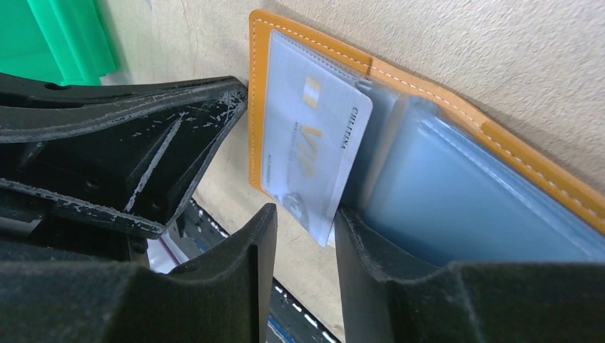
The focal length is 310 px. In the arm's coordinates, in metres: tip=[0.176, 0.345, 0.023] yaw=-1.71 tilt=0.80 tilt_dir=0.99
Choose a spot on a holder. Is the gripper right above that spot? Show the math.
Holder: pixel (428, 93)
Spot straight below the gripper: (305, 208)
Gap right in the picture: about 0.045 m
Gap up in the picture: about 0.064 m
Picture right, in the arm's axes = (cos(yaw), sin(yaw)) = (cos(-1.71), sin(-1.71)) = (-0.139, -0.990)
Picture up, in the arm's axes = (-sin(yaw), cos(yaw)) = (0.990, -0.139)
Move = gap right * picture right + gap up * picture up = 0.045 * (-0.139, -0.990) + 0.064 * (0.990, -0.139) = (0.057, -0.053) m
Goal = tip + move = (0.176, 0.345) + (0.057, -0.053) = (0.233, 0.292) m
Length of the move = sqrt(0.057^2 + (-0.053)^2) = 0.078 m
Lined up (within 0.02 m)? 0.078 >= 0.02, so no
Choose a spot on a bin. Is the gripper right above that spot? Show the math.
Bin: pixel (65, 36)
Spot straight below the gripper: (305, 208)
Gap right in the picture: about -0.230 m
Gap up in the picture: about 0.056 m
Picture right, in the arm's axes = (cos(yaw), sin(yaw)) = (cos(-1.71), sin(-1.71)) = (-0.139, -0.990)
Picture up, in the arm's axes = (-sin(yaw), cos(yaw)) = (0.990, -0.139)
Move = gap right * picture right + gap up * picture up = -0.230 * (-0.139, -0.990) + 0.056 * (0.990, -0.139) = (0.087, 0.220) m
Goal = tip + move = (0.176, 0.345) + (0.087, 0.220) = (0.263, 0.565) m
Length of the move = sqrt(0.087^2 + 0.220^2) = 0.237 m
Lined up (within 0.02 m)? 0.237 >= 0.02, so no
